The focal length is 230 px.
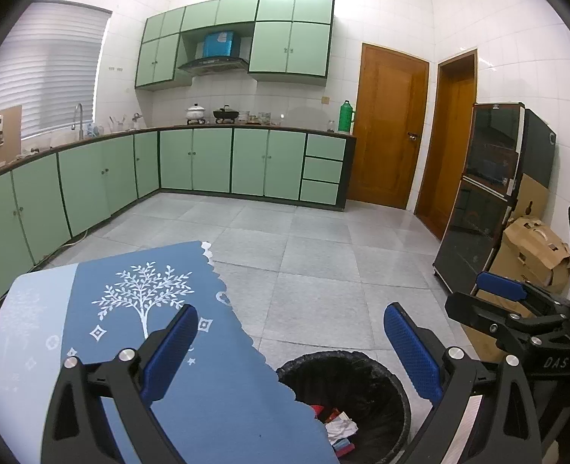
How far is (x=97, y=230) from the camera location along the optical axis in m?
1.51

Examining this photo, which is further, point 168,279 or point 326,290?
point 326,290

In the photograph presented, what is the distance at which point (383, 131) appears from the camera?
234.4 centimetres

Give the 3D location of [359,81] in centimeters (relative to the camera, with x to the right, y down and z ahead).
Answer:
(82.6, -171.5, 213.0)

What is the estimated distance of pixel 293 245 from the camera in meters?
1.59

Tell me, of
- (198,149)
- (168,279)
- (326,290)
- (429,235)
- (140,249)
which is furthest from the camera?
(198,149)

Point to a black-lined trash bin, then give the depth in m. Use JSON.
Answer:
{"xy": [366, 363], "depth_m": 0.477}

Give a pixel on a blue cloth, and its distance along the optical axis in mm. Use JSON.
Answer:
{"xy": [222, 378], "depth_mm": 239}

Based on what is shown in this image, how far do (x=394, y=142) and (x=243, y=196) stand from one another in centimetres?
185.7

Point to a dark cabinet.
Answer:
(491,193)

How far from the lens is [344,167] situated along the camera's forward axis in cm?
208.2

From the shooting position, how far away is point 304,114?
2384 millimetres

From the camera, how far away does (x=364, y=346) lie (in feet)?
2.80

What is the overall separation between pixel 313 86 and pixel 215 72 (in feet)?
3.94

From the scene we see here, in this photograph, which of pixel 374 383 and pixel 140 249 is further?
pixel 140 249

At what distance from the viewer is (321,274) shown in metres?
1.32

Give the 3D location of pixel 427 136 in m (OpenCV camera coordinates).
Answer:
(1.672, -1.143, 2.199)

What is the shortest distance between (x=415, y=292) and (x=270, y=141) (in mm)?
1754

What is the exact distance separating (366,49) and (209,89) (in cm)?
192.4

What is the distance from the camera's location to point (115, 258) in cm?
42.7
